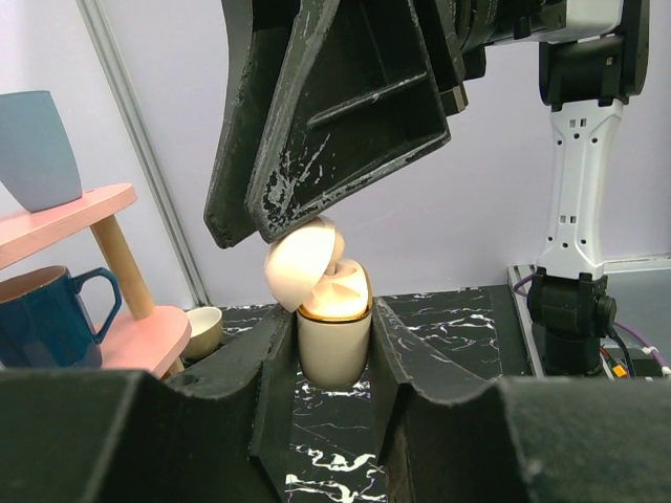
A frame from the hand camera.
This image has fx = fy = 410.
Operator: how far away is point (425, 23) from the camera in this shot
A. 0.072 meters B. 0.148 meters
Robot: B
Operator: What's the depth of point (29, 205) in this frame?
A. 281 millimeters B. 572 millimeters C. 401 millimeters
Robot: C
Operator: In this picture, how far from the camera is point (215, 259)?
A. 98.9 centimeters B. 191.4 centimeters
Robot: A
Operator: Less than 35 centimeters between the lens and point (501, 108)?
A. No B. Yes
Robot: A
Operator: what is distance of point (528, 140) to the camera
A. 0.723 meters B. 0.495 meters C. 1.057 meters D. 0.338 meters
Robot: A
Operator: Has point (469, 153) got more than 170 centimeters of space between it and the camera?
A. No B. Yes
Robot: A
